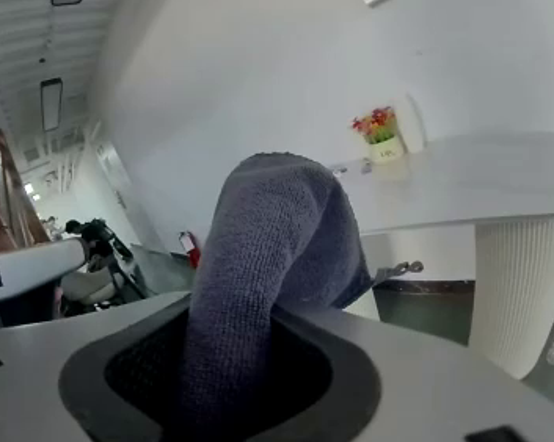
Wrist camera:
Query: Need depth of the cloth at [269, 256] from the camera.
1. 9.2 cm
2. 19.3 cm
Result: 1. 9.2 cm
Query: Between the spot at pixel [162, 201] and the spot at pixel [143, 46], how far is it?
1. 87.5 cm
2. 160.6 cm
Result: 2. 160.6 cm
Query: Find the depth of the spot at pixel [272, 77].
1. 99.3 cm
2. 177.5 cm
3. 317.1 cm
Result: 1. 99.3 cm
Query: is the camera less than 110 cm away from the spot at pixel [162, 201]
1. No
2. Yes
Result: 1. No
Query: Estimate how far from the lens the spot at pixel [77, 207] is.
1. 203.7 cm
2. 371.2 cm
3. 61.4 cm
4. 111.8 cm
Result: 2. 371.2 cm
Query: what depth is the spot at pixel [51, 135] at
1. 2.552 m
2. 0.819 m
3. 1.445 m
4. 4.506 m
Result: 1. 2.552 m
